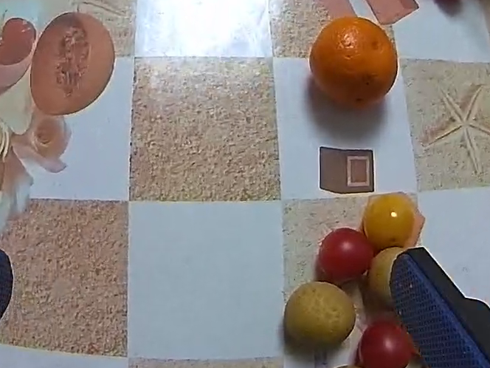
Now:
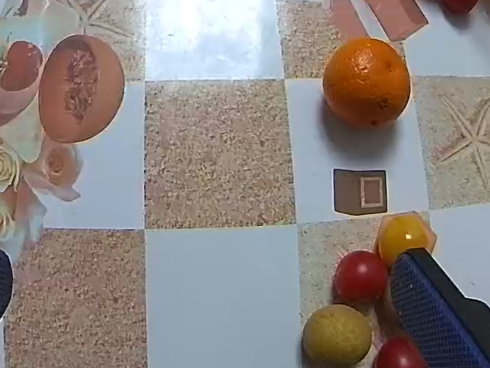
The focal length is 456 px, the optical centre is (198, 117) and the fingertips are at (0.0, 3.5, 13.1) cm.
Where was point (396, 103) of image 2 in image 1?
[381, 80]
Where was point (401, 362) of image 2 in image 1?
[386, 345]
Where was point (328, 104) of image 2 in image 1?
[316, 83]
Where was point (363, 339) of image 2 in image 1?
[346, 317]
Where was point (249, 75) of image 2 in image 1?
[238, 53]
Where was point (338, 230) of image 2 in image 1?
[323, 208]
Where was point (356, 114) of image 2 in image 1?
[342, 91]
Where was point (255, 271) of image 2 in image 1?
[238, 246]
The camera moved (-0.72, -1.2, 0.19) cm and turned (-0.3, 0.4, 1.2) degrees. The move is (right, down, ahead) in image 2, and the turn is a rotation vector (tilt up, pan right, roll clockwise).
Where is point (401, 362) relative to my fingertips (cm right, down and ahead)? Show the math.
Match in image 1: (386, 345)
Lens distortion: too large to triangulate
Depth by eye: about 14.9 cm
Right of the camera: about 8.0 cm
Down from the camera: about 9.7 cm
From the fingertips = (right, down, depth) - fingertips = (8.0, 9.7, 14.9) - (0.0, 3.5, 13.1) = (8.0, 6.2, 1.8) cm
If I closed now, would that point be between the fingertips? no
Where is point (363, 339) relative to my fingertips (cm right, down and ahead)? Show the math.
Match in image 1: (346, 317)
Lens distortion: too large to triangulate
Depth by eye: about 14.9 cm
Right of the camera: about 6.2 cm
Down from the camera: about 8.3 cm
From the fingertips = (right, down, depth) - fingertips = (6.2, 8.3, 14.9) - (0.0, 3.5, 13.1) = (6.2, 4.8, 1.8) cm
If I closed now, would that point be between the fingertips? no
